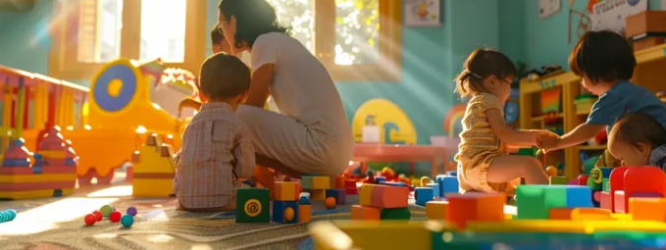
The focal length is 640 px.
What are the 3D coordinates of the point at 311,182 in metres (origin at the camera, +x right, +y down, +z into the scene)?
(-0.08, 0.21, 2.35)

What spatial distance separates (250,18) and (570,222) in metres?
1.77

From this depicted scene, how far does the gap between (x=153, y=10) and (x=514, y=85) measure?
3148 mm

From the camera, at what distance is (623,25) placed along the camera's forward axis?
3833 millimetres

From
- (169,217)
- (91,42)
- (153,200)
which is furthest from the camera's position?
(91,42)

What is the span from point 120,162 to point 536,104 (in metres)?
2.96

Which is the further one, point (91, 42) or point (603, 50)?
point (91, 42)

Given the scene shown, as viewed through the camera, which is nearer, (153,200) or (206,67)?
(206,67)

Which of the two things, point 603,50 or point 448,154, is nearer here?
point 603,50

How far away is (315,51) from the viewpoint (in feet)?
18.3

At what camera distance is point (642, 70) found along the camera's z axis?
11.3 ft

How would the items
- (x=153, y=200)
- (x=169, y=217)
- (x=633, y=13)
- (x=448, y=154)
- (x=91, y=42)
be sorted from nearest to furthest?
(x=169, y=217) → (x=153, y=200) → (x=633, y=13) → (x=448, y=154) → (x=91, y=42)

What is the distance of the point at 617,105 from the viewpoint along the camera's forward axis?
1.95 m

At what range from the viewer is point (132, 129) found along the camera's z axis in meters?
3.75

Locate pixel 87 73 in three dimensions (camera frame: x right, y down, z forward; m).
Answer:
(-2.07, -0.44, 5.46)

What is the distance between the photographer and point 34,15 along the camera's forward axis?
215 inches

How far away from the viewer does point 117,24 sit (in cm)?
559

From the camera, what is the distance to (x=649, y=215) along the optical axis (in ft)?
2.76

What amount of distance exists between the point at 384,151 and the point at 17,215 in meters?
2.49

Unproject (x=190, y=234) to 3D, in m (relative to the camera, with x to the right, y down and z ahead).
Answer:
(-0.31, 0.24, 1.42)

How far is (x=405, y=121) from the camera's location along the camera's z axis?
16.2ft

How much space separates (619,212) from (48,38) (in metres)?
5.29

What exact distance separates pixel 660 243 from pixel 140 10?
546cm
